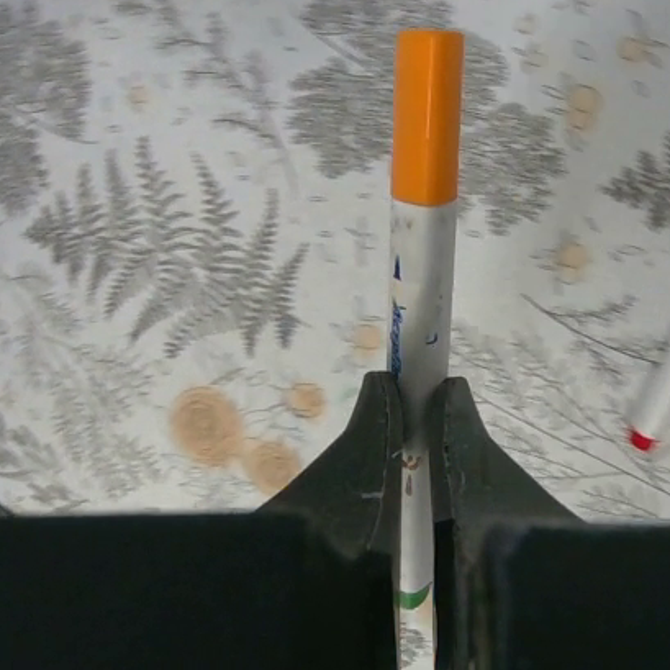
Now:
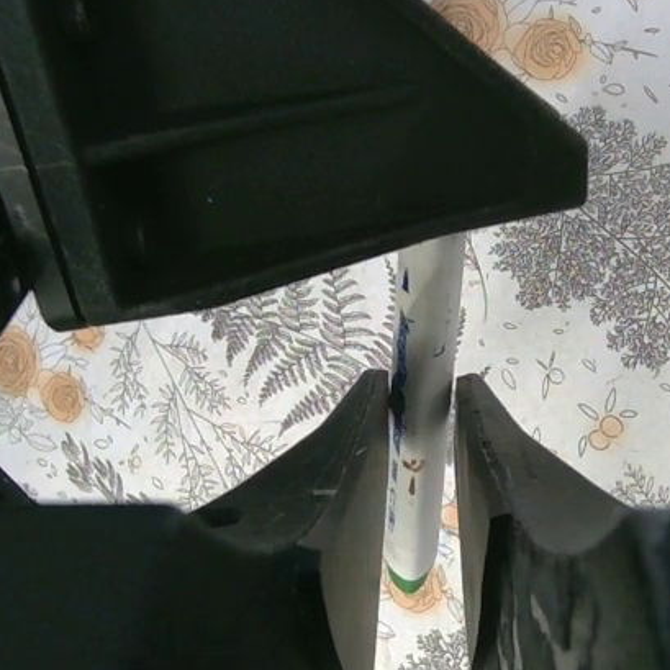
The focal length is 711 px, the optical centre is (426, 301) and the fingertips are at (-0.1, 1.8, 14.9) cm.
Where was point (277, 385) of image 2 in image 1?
[120, 298]
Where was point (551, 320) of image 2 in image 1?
[355, 185]
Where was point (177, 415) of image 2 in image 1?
[38, 344]
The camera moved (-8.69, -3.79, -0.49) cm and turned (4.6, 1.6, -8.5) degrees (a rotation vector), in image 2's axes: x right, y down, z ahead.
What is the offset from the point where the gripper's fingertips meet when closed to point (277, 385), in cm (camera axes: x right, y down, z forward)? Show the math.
Same point in image 1: (120, 298)
Lens distortion: small
With the camera's turn undone = (120, 298) rotated by (-4.6, -1.6, 8.5) degrees = (96, 308)
Shift in x = 96 - 277 = -181 px
Pixels from centre = 96 - 426 = -330 px
Depth = (focal length × move right - pixels from centre × move ahead) / shift = (711 × (-8.69) - (-330) × (-0.49)) / (-181) = (-6178.59 - 161.7) / (-181) = -6340.29 / (-181) = 35.0 cm
Right of the camera = (x - centre x) × depth / focal length = (277 - 426) × 35.0 / 711 = -7.3 cm
Down from the camera = (y - centre y) × depth / focal length = (385 - 301) × 35.0 / 711 = 4.1 cm
Offset = (right, down, depth) - fingertips = (-7.3, 4.1, 35.0) - (-0.1, 1.8, 14.9) = (-7.2, 2.3, 20.1) cm
Between the fingers? no
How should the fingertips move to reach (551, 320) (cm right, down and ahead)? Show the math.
Same point in image 1: (355, 185)
Lens distortion: small
With the camera's turn undone = (355, 185) rotated by (-4.6, -1.6, 8.5) degrees = (349, 232)
Shift in x = 349 - 551 = -202 px
Pixels from centre = 349 - 426 = -77 px
Depth = (focal length × move right - pixels from centre × move ahead) / shift = (711 × (-8.69) - (-77) × (-0.49)) / (-202) = (-6178.59 - 37.73) / (-202) = -6216.32 / (-202) = 30.8 cm
Right of the camera = (x - centre x) × depth / focal length = (551 - 426) × 30.8 / 711 = 5.4 cm
Down from the camera = (y - centre y) × depth / focal length = (320 - 301) × 30.8 / 711 = 0.8 cm
Offset = (right, down, depth) - fingertips = (5.4, 0.8, 30.8) - (-0.1, 1.8, 14.9) = (5.5, -1.0, 15.9) cm
Between the fingers? no
